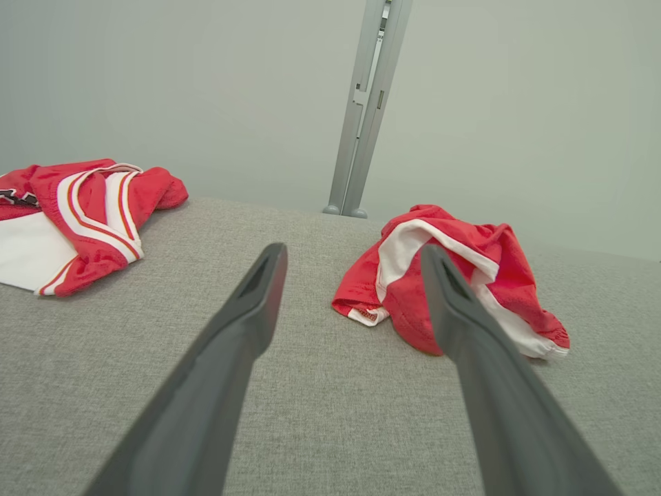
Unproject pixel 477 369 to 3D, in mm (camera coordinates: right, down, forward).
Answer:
(30, 25, 68)

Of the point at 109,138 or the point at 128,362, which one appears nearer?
the point at 128,362

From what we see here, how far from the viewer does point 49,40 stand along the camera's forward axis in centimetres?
57.3

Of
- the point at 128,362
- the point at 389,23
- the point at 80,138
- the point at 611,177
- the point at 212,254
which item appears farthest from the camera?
the point at 611,177

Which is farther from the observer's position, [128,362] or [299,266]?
[299,266]

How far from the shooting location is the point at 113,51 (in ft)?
1.93

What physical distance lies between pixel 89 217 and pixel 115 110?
1.538 feet

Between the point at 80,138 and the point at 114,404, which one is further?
the point at 80,138

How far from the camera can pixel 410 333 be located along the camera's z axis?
0.844ft

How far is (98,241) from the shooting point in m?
0.27

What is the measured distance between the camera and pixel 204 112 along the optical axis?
0.65m

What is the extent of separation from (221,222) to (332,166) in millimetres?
395

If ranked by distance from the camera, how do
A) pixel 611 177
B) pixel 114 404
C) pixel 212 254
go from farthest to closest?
pixel 611 177 → pixel 212 254 → pixel 114 404

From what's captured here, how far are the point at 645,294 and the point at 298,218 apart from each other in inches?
18.19

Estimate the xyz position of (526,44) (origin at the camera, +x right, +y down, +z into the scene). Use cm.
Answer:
(37.4, -39.0, 60.6)

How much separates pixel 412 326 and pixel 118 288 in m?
0.23

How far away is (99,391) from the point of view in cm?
19.7

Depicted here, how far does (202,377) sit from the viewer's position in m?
0.07

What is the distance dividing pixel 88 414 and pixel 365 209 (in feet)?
2.15

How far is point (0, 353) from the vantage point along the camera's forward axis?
206 millimetres

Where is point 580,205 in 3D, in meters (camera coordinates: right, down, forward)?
(0.620, -0.105, 0.800)

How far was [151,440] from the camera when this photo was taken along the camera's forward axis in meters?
0.06
